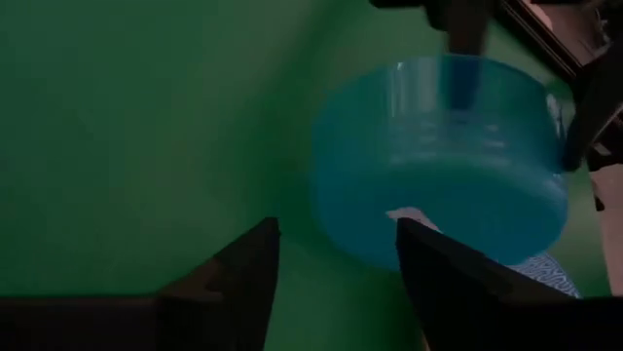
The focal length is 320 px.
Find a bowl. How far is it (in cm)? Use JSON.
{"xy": [439, 167], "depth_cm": 11.0}
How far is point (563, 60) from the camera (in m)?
0.48
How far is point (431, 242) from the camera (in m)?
0.08
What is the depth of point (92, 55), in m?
0.15
